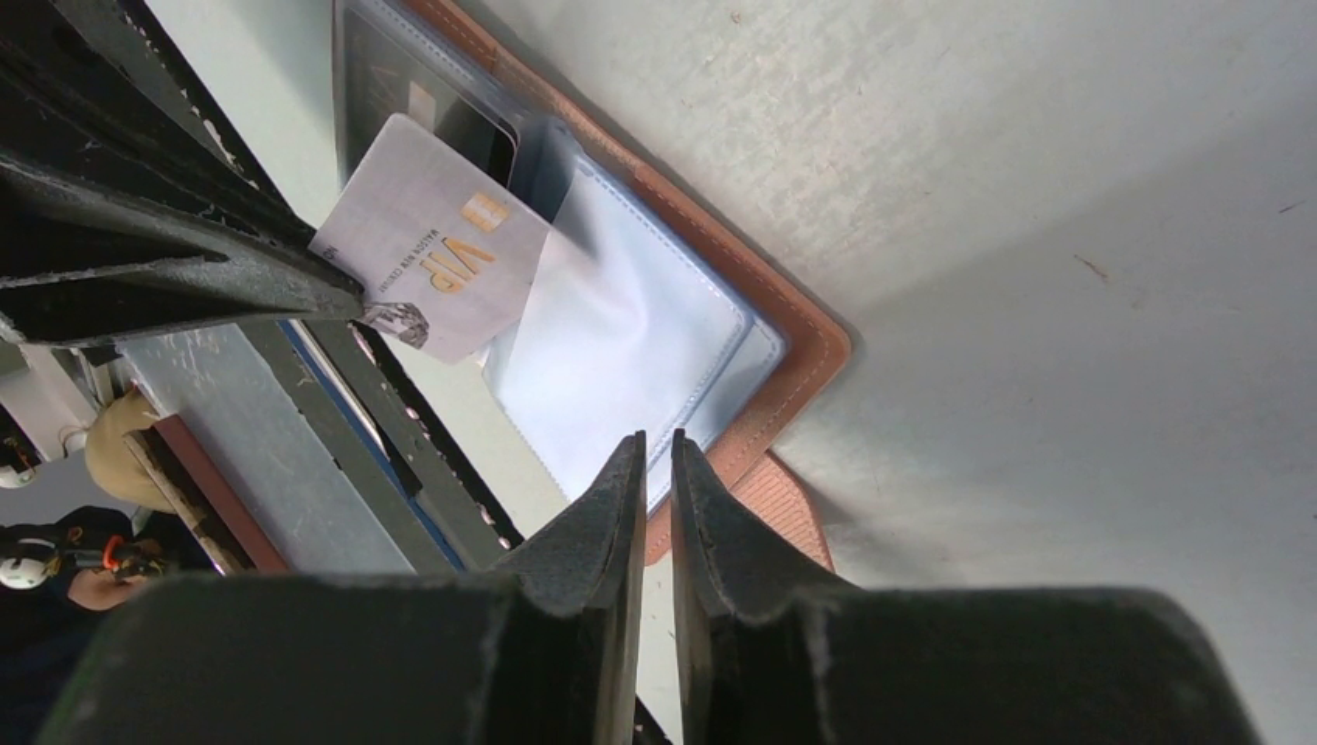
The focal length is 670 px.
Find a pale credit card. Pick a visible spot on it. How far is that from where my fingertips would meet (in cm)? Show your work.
Where the fingertips would meet: pixel (657, 448), depth ≈ 14.9 cm
Pale credit card: pixel (437, 239), depth ≈ 16.7 cm
Ahead = object depth - fingertip depth = 16.7 - 14.9 = 1.8 cm
Right of the fingertips ≈ -5.5 cm
Down from the fingertips ≈ -5.0 cm
Total distance = sqrt(ahead^2 + right^2 + down^2) = sqrt(1.8^2 + (-5.5)^2 + (-5.0)^2) = 7.6 cm
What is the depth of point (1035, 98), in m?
0.094
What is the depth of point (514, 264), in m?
0.168
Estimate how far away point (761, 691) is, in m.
0.044
